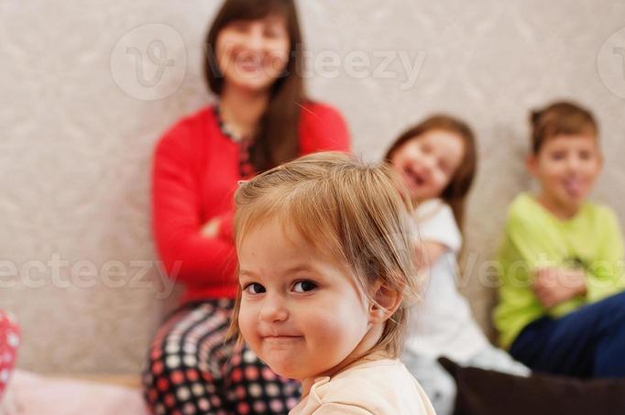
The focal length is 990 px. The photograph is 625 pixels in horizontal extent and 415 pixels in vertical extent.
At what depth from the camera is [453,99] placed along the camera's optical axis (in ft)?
8.10

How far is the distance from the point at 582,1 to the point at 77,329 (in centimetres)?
148

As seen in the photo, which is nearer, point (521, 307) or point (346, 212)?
point (346, 212)

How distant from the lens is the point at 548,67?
8.38 feet

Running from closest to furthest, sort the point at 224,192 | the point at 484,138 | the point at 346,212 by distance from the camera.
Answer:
1. the point at 346,212
2. the point at 224,192
3. the point at 484,138

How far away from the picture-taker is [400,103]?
243cm

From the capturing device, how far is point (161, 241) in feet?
6.74

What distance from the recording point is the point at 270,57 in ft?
6.99

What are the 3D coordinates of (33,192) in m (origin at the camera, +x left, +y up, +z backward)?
(0.61, 0.03, -2.13)

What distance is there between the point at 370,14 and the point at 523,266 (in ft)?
2.28

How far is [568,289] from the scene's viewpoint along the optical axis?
2.29 m

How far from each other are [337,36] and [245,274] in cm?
151

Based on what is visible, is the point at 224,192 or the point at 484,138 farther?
the point at 484,138

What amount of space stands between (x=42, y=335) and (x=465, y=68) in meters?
1.20

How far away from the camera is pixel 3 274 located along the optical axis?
6.90ft

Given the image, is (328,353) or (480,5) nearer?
(328,353)

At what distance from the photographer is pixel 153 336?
220cm

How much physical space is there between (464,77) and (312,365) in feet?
5.45

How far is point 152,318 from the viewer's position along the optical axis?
2.20 meters

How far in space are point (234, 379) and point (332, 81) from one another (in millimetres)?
864

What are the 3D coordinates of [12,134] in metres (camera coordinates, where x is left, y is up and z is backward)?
(0.65, 0.16, -2.13)

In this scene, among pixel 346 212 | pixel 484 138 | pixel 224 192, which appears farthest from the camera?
pixel 484 138

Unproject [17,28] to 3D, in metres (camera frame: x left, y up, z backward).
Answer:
(0.64, 0.39, -2.15)
